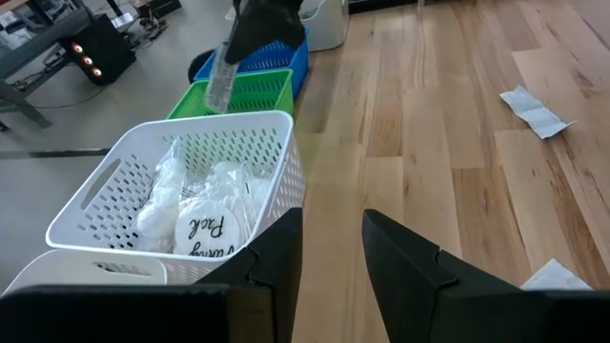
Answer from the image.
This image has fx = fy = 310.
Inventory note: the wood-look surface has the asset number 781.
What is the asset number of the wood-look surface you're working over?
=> 781
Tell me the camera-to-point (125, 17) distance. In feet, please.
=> 11.6 feet
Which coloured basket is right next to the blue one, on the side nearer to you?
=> The green basket
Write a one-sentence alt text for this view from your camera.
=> A robot gripper's black fingers point over a wood-look surface beside a row of white, green and blue baskets, with small pale packets lying to the right.
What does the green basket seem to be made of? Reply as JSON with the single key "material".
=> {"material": "plastic"}
